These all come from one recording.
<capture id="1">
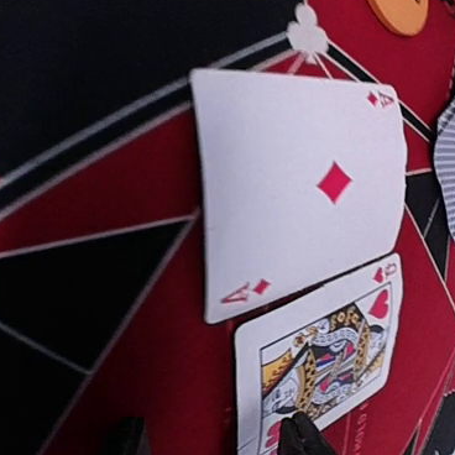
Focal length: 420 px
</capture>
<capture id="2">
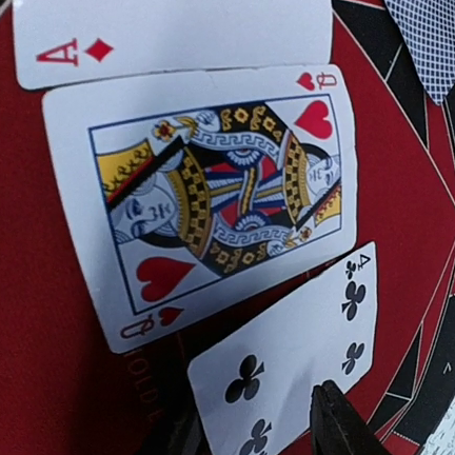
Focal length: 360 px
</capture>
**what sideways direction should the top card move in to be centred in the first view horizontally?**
left

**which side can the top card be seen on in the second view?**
left

